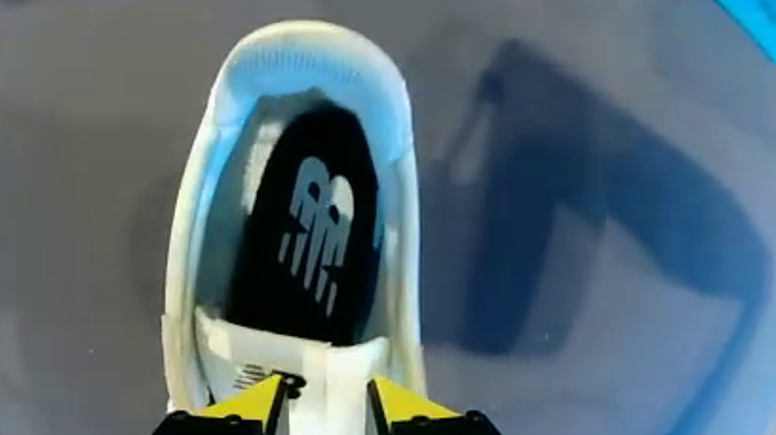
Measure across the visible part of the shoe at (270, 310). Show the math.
Physical size ≈ 7.5 cm
Endpoints: (163, 315), (416, 305)
Size in pixels = sqrt((416 - 163)^2 + (315 - 305)^2) = 253 px
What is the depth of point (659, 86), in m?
0.21
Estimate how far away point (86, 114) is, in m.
0.18
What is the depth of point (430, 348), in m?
0.21
